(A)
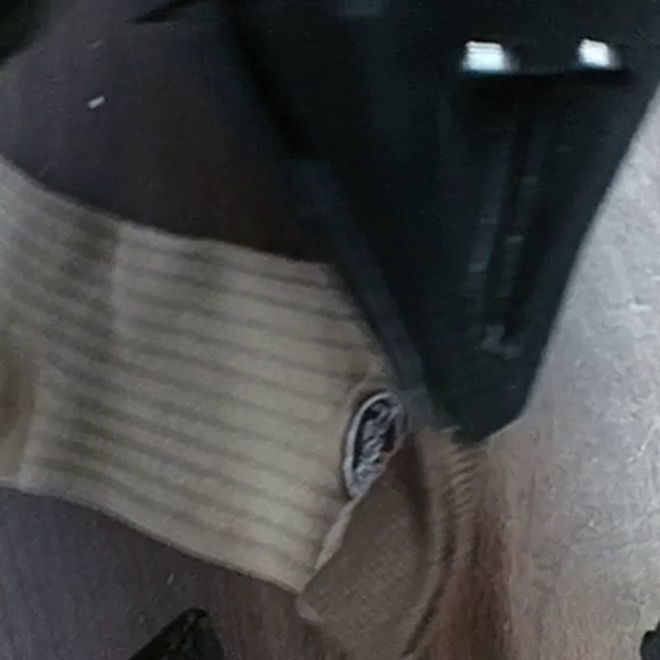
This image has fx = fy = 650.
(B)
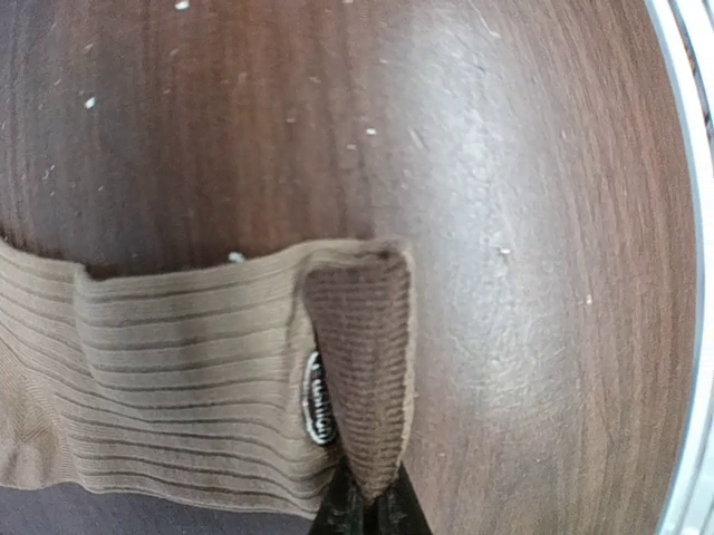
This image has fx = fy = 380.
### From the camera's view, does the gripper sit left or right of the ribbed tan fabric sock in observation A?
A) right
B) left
A

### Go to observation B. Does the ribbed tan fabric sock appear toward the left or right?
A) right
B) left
B

